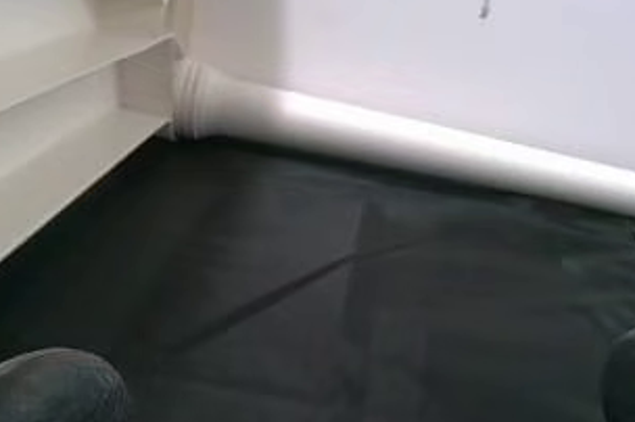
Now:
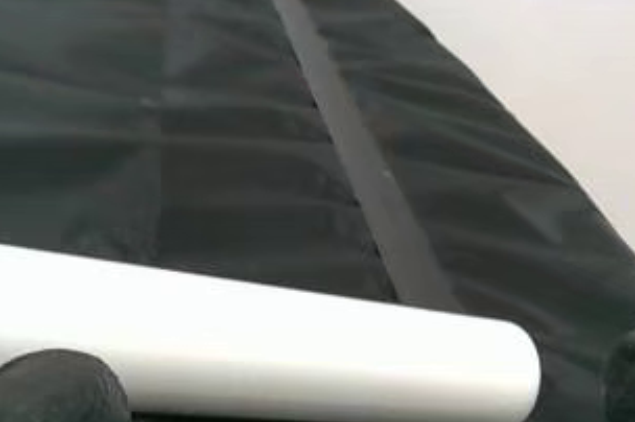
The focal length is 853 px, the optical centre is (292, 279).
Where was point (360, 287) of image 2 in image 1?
out of view
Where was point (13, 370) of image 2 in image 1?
on the gripper
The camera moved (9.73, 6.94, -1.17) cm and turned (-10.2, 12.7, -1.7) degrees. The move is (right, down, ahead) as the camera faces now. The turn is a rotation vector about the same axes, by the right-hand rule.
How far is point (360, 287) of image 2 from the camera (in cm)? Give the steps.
Same point in image 1: out of view, so can't triangulate
Estimated depth ≈ 23.2 cm
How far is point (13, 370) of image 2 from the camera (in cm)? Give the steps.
Same point in image 1: it moves with the camera, so can't triangulate
Estimated depth ≈ 8.4 cm
